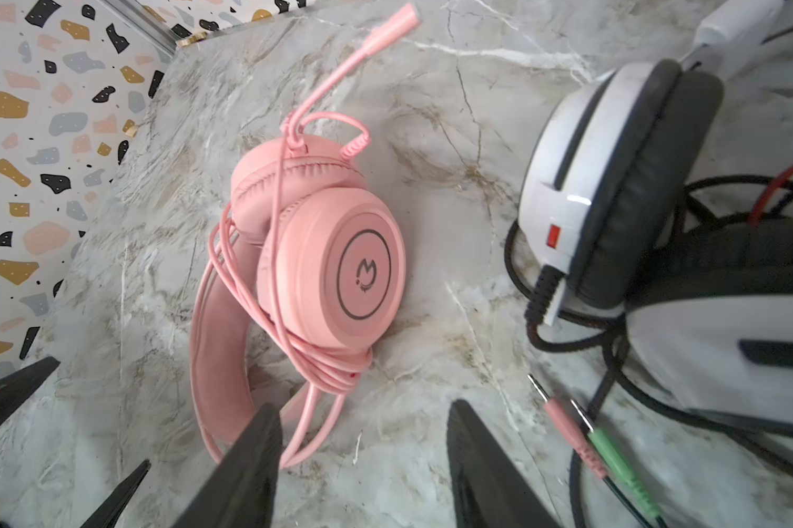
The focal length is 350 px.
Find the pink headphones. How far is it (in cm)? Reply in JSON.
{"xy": [306, 239], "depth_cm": 18.7}
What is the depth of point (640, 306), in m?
0.13
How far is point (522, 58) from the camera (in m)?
0.27
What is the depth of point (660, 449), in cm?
16.1
